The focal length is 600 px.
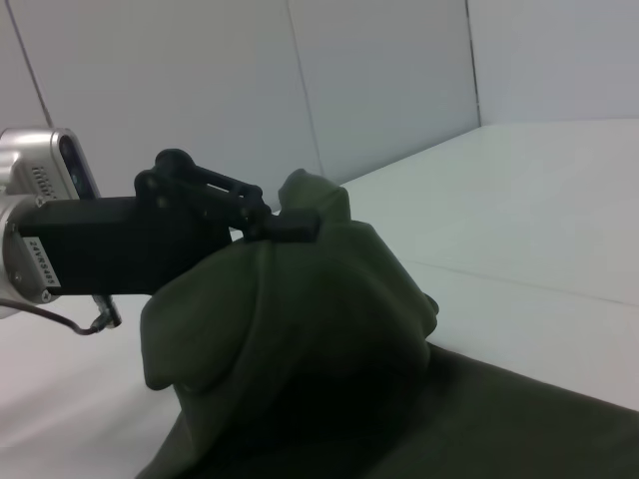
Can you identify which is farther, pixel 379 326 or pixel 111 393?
pixel 111 393

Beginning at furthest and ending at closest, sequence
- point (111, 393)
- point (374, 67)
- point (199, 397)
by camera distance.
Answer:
1. point (374, 67)
2. point (111, 393)
3. point (199, 397)

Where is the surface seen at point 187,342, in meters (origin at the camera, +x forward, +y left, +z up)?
(0.317, 0.072, -0.053)

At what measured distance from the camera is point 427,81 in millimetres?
1113

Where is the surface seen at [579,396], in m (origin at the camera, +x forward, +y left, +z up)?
(0.348, -0.145, -0.089)

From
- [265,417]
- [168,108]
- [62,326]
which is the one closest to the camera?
[265,417]

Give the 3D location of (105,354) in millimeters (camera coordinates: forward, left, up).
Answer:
(573, 207, -107)

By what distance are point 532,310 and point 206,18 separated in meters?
0.613

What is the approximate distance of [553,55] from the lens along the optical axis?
104.9cm

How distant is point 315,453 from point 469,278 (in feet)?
0.832

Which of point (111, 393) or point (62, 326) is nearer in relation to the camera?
point (111, 393)

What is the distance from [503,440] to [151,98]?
657 millimetres

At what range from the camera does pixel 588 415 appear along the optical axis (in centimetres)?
33.1

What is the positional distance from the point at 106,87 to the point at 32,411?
43.8 centimetres

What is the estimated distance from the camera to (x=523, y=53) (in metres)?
1.087

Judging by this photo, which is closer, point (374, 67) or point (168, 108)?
point (168, 108)

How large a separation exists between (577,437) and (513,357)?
0.304ft

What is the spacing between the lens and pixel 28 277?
37.6 centimetres

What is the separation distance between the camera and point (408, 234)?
70.0cm

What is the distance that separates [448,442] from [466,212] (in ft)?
1.409

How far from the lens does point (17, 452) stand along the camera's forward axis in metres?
0.444

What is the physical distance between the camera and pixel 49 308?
28.81 inches

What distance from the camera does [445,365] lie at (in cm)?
40.8
